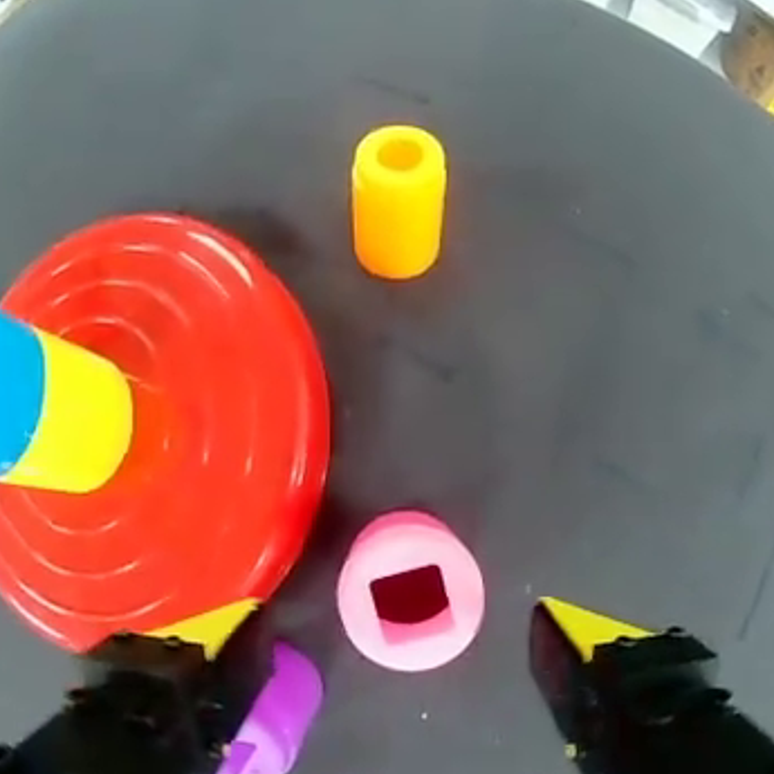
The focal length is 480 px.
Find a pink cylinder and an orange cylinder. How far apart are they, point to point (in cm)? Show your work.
Pink cylinder: at (409, 586), depth ≈ 10.8 cm
Orange cylinder: at (398, 167), depth ≈ 12.7 cm
Offset across the image ≈ 11.7 cm
Depth offset = 12.7 - 10.8 = 1.9 cm
Straight-line distance = √(offset across the image² + depth offset²) = √(11.7² + 1.9²) = 11.9 cm
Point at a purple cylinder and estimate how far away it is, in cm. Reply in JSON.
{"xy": [263, 750], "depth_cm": 9.8}
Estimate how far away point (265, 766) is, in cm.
9.8
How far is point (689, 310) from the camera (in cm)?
17.4
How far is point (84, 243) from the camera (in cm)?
14.2
